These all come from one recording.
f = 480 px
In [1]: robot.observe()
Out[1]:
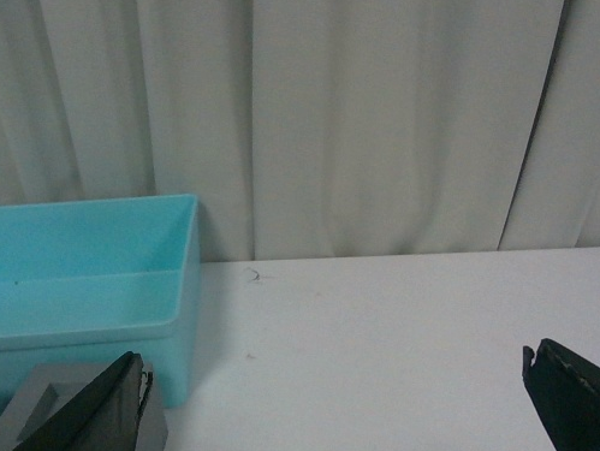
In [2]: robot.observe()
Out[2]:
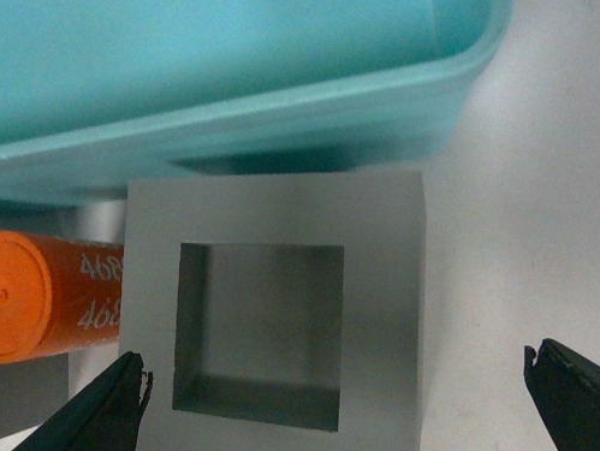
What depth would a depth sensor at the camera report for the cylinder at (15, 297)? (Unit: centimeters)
15.9 cm from the camera.

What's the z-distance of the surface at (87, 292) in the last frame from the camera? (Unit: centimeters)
Its depth is about 16.9 cm.

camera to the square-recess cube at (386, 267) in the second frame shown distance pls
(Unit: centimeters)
12.8 cm or so.

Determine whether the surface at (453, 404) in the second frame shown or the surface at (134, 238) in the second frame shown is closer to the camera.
The surface at (134, 238) in the second frame shown is nearer the lens.

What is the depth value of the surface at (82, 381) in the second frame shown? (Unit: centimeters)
Depth: 23.7 cm.

